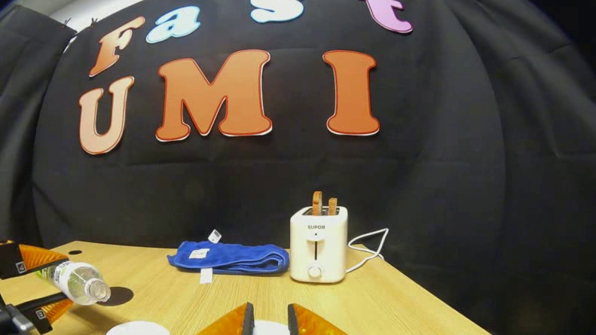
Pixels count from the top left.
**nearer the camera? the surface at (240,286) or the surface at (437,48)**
The surface at (240,286).

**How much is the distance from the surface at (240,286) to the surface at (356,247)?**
Around 359 mm.

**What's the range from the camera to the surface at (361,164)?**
Around 634 mm.

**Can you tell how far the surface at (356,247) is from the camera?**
Around 639 mm.

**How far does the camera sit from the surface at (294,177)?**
Around 644 mm.

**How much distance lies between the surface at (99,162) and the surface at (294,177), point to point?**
Around 667 mm.

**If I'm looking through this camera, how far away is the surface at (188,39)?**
Around 648 mm.

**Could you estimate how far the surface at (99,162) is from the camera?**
Around 619 mm.

